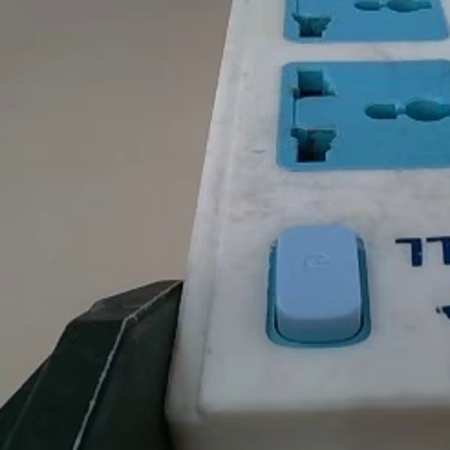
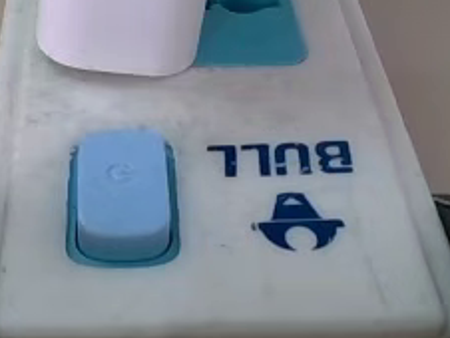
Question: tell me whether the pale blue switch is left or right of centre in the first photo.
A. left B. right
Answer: B.

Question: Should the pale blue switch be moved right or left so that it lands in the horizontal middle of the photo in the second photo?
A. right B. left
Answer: A.

